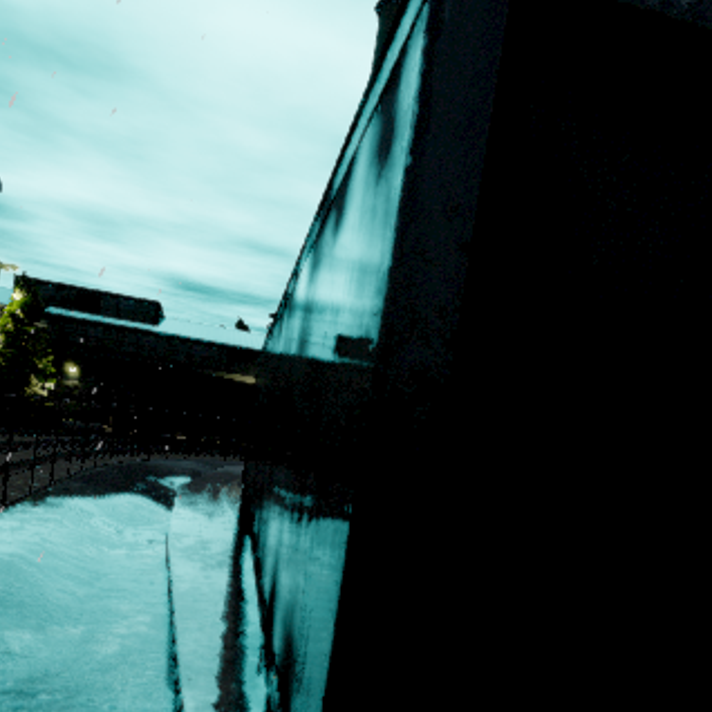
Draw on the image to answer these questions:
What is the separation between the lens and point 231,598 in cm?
856

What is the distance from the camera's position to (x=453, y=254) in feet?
6.58

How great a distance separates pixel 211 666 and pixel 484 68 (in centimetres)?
561

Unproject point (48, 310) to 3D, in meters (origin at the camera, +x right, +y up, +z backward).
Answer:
(-23.26, 2.83, -56.78)

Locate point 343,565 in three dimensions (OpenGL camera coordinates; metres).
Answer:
(-0.04, -0.63, -2.05)

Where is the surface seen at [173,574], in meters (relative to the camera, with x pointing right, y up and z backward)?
(-2.49, -3.01, -9.44)

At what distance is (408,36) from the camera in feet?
8.15

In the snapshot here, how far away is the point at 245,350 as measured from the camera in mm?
58486

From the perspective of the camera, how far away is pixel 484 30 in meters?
2.07

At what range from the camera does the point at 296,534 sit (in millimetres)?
3461

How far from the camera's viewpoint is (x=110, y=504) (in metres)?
16.1

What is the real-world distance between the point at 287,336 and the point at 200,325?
205 feet

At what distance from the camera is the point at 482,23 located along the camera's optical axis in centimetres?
207

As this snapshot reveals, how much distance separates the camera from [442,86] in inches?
81.8
